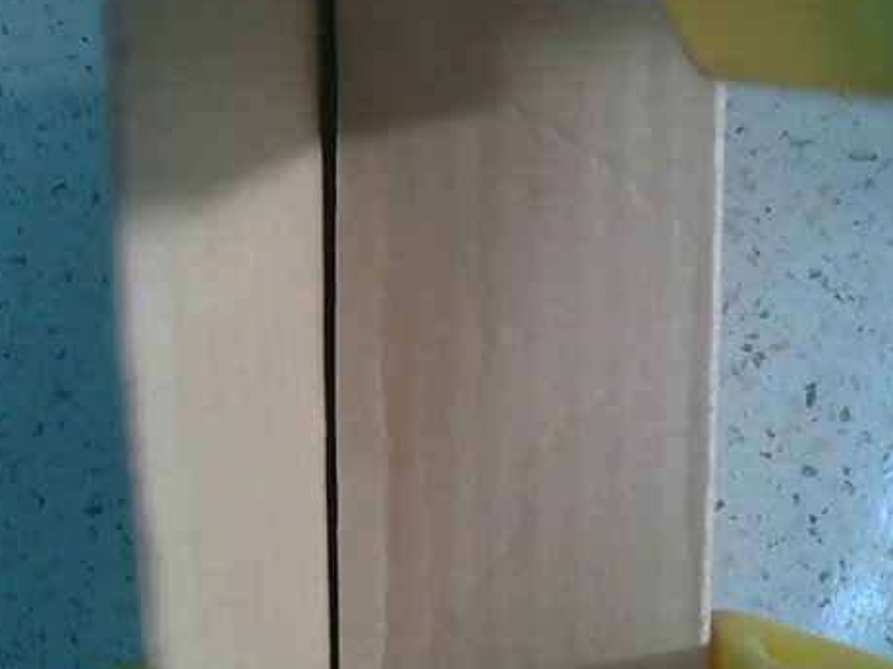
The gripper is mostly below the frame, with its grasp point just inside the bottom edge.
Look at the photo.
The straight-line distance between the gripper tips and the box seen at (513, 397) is 40mm.
